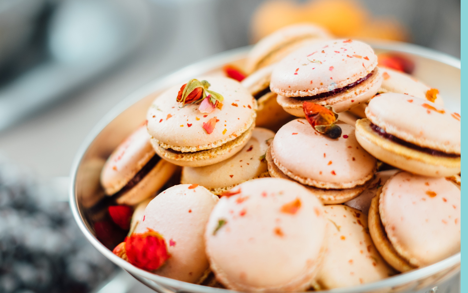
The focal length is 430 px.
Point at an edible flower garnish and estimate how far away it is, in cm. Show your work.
Pixel: (143, 250)
Opposite edges: (113, 248), (170, 254)
Span in the image = sqrt((170 - 113)^2 + (254 - 248)^2) = 57 px
Physical span ≈ 2.2 cm
Depth = focal length * physical span / span in the image = 430 * 2.2 / 57 = 16.6 cm
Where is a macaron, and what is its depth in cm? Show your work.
Pixel: (266, 237)
Opposite edges: (209, 259), (323, 215)
Span in the image = sqrt((323 - 209)^2 + (259 - 215)^2) = 122 px
Physical span ≈ 4.3 cm
Depth = focal length * physical span / span in the image = 430 * 4.3 / 122 = 15.2 cm
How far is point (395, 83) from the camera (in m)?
0.211
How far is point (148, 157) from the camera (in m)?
0.224
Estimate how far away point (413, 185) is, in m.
0.173
